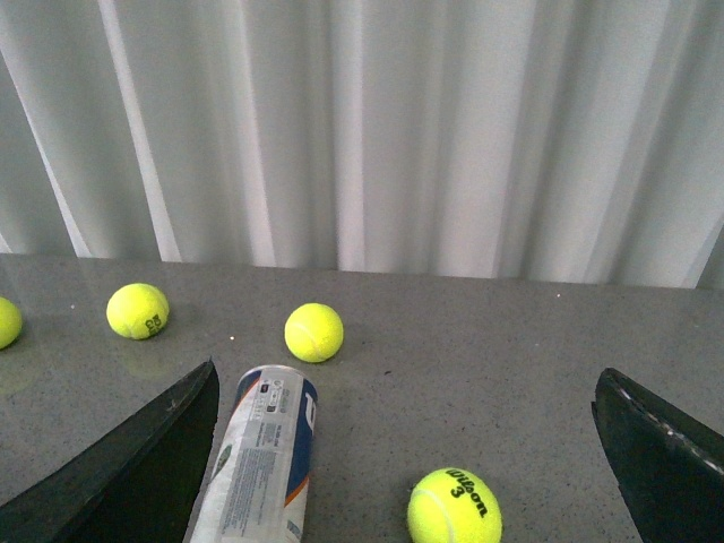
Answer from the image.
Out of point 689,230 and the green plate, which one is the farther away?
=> Not in the image
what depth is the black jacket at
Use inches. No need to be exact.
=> No black jacket in view
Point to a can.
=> 263,465
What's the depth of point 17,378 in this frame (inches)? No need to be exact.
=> 20 inches
